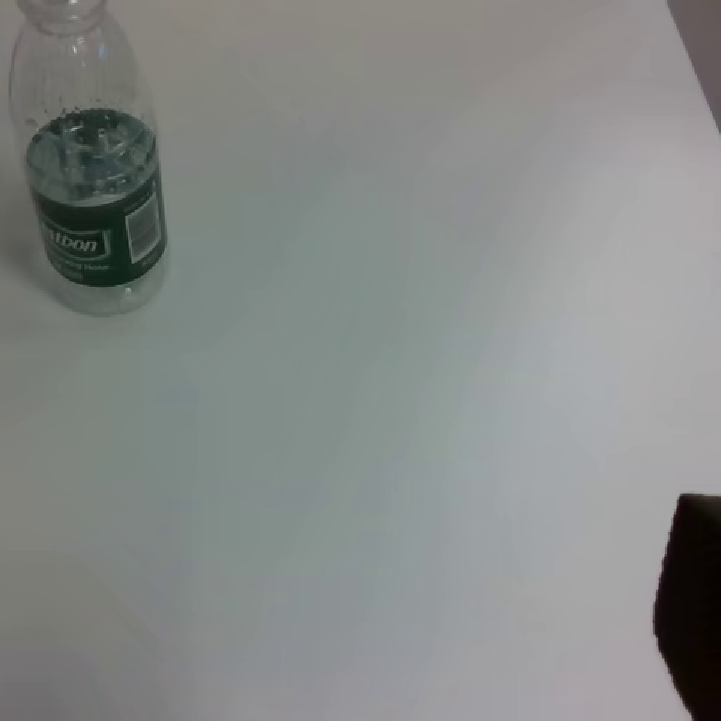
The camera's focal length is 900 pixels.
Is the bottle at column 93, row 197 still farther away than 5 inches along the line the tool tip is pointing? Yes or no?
Yes.
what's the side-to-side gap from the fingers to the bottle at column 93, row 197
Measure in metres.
left: 0.074
